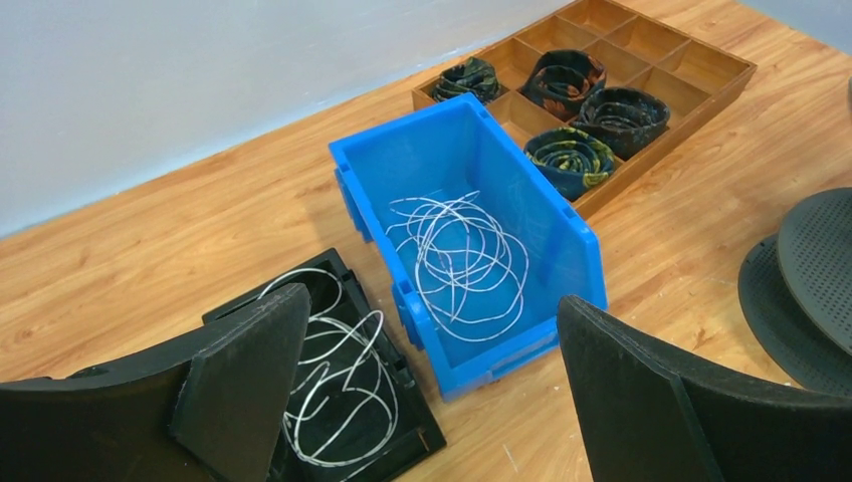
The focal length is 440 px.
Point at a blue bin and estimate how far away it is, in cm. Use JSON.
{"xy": [442, 153], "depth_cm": 46.2}
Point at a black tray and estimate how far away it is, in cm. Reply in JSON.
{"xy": [418, 441], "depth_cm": 32.1}
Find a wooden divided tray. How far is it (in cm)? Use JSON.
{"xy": [661, 62], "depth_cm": 55.5}
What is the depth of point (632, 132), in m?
0.435
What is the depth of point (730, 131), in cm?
53.8
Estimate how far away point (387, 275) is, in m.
0.449
